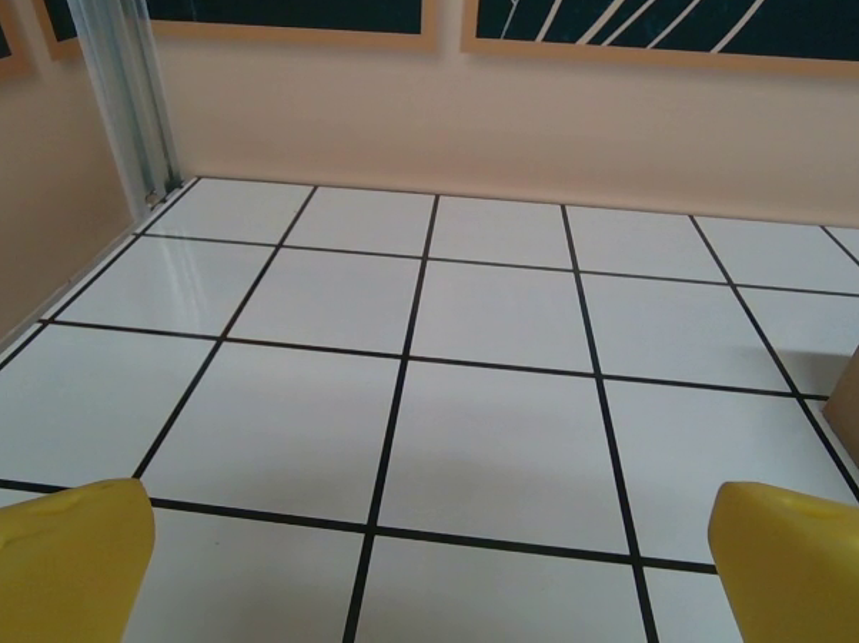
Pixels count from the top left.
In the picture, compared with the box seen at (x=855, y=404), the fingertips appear lower.
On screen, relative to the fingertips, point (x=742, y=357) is higher.
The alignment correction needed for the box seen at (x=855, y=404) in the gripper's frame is 19 cm to the right and 8 cm down.
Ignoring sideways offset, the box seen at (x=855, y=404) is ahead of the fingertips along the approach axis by 14 cm.
